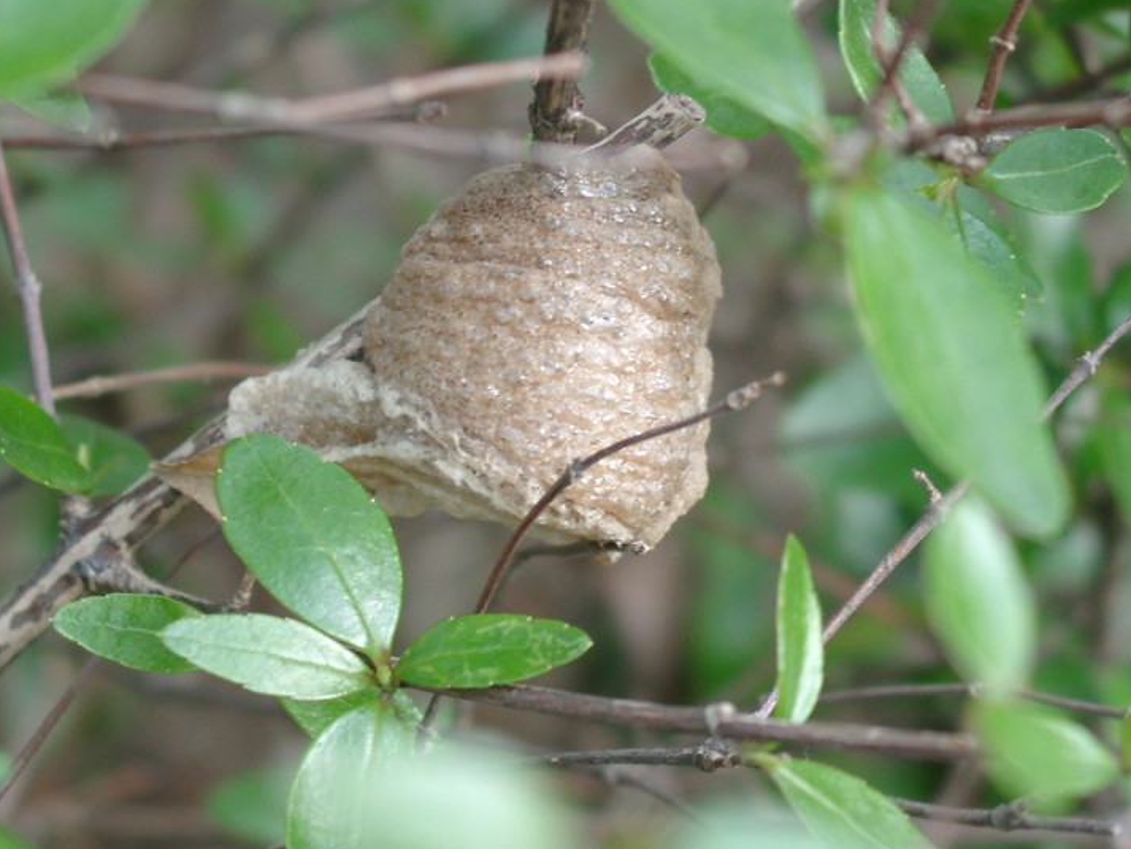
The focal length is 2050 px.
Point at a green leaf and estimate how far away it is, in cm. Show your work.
Pixel: (952, 357)
Edges: (857, 184), (1052, 532)
Span in the image = sqrt((1052 - 857)^2 + (532 - 184)^2) = 399 px
Physical span: about 2.2 cm
Depth = focal length * physical span / span in the image = 2050 * 2.2 / 399 = 11.3 cm
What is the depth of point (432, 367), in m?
0.149
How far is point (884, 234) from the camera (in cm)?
11.8
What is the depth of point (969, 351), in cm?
11.5
